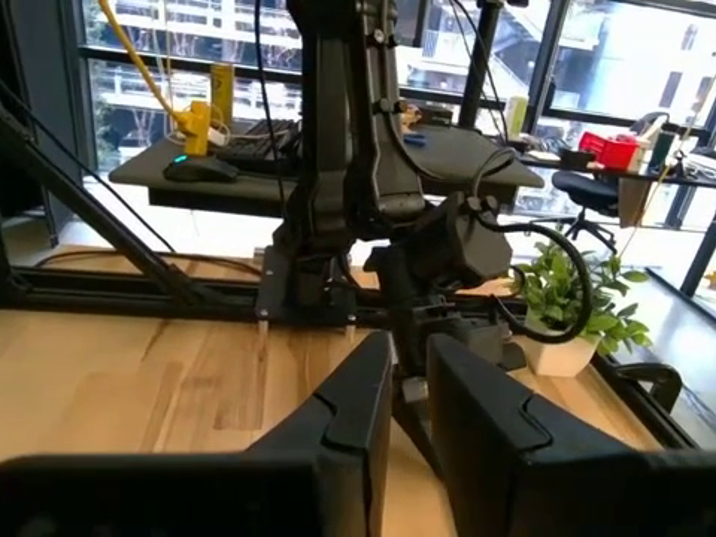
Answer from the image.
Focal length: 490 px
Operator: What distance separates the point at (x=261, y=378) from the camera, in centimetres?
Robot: 50.8 cm
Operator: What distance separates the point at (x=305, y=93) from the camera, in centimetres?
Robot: 51.7 cm
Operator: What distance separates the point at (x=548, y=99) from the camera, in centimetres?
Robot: 345.4 cm
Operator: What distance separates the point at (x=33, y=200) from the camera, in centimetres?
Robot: 265.8 cm
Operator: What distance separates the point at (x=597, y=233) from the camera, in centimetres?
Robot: 339.1 cm
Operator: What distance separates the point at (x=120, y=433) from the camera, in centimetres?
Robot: 41.8 cm
